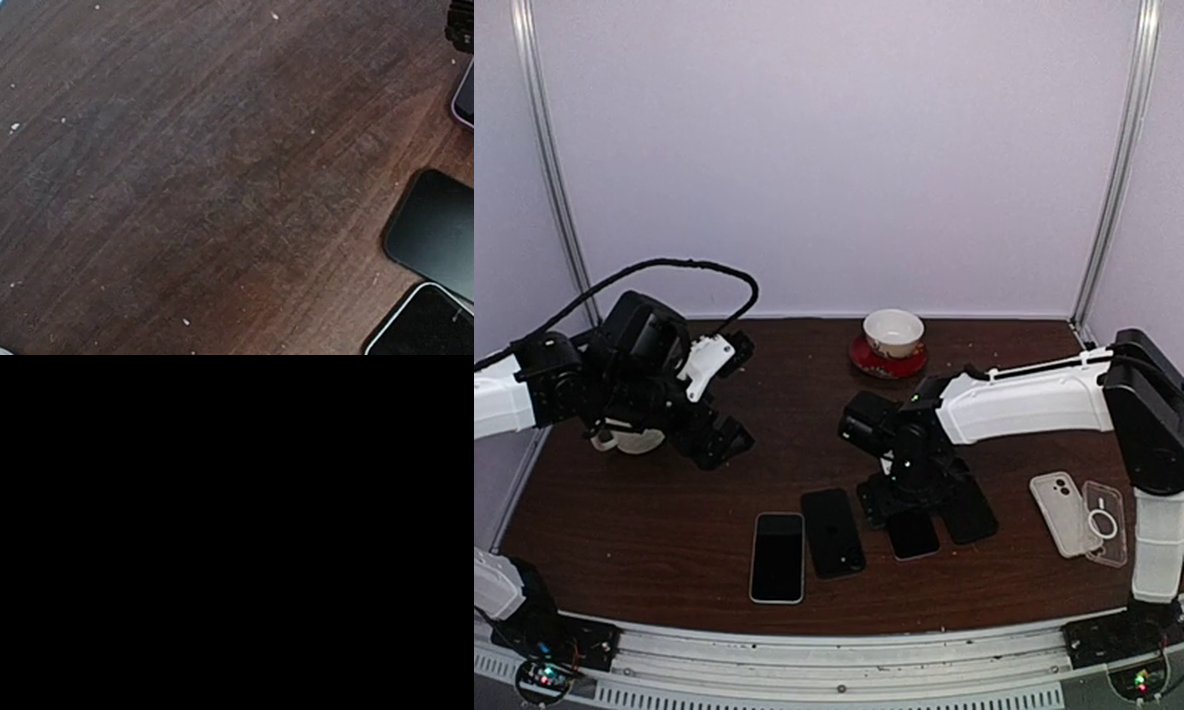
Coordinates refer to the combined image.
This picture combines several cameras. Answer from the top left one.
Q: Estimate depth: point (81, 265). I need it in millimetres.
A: around 312 mm
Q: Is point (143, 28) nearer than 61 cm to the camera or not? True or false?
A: true
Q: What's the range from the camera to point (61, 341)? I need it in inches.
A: around 11.6 in
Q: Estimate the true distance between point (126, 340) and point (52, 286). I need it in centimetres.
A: around 7.5 cm
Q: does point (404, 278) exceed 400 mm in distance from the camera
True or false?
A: false
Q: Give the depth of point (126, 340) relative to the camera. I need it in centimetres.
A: around 28.7 cm
